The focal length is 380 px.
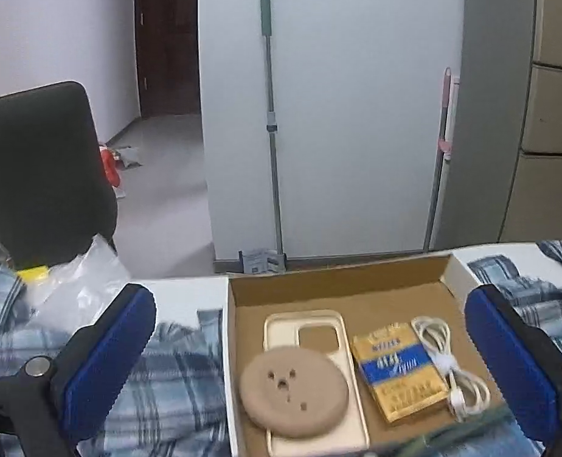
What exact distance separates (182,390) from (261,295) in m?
0.126

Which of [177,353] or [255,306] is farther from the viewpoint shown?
[255,306]

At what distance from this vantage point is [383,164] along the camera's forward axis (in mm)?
1366

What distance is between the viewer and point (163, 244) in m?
1.832

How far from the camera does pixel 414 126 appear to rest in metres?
1.289

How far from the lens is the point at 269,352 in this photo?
0.286 m

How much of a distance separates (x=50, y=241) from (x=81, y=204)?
147mm

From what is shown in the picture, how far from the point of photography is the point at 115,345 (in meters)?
0.086

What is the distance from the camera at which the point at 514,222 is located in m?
0.958

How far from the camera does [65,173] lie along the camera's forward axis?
2.788ft

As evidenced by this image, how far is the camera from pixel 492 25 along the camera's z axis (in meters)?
0.889

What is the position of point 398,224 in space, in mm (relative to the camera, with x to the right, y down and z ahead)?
(485, -9, 1505)

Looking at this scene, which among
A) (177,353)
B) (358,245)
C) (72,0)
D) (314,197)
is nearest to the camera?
(177,353)

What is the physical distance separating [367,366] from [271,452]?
10.3 centimetres

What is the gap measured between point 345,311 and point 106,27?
3.333 m

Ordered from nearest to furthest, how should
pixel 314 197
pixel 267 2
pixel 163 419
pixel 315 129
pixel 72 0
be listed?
pixel 163 419 → pixel 267 2 → pixel 315 129 → pixel 314 197 → pixel 72 0

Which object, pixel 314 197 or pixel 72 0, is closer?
pixel 314 197

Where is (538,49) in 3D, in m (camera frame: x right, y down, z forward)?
(0.649, -0.434, 0.697)

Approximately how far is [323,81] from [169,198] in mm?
1387

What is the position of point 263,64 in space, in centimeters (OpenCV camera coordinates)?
(-6.7, -54.5, 117.1)

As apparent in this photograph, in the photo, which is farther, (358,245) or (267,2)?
(358,245)

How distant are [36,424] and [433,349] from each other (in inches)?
11.89

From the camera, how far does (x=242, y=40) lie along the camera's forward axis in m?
1.128
